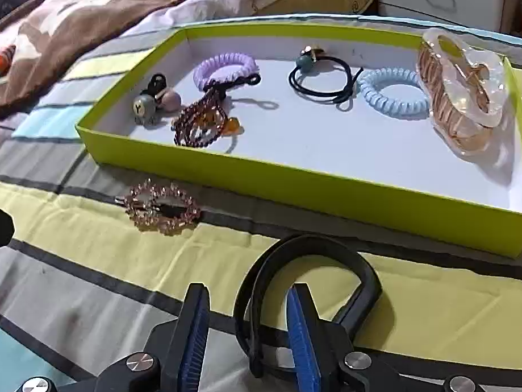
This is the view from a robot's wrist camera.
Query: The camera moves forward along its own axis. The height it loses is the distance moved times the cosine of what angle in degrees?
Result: 40
